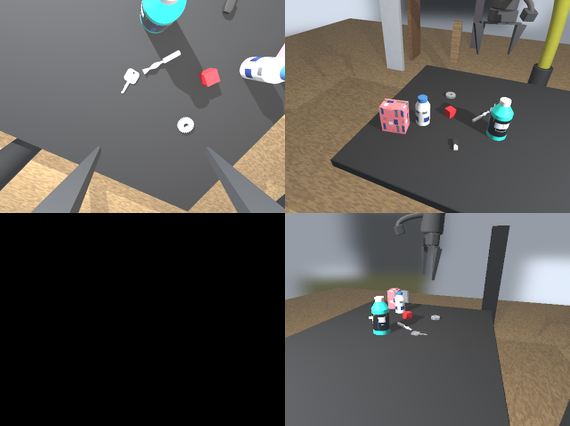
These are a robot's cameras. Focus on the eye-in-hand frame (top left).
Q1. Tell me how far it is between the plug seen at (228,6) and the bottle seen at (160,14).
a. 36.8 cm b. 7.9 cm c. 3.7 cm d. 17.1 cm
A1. d. 17.1 cm

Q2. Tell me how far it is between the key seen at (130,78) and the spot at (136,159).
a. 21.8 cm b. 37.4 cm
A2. a. 21.8 cm

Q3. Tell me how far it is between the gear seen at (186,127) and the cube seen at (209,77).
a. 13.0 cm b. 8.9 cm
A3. a. 13.0 cm

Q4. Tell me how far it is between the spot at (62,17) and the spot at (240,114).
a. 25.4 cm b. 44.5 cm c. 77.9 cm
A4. b. 44.5 cm

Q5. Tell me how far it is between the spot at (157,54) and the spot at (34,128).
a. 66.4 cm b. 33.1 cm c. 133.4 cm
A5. b. 33.1 cm

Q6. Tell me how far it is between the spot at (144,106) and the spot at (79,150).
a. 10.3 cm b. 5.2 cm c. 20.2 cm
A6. c. 20.2 cm

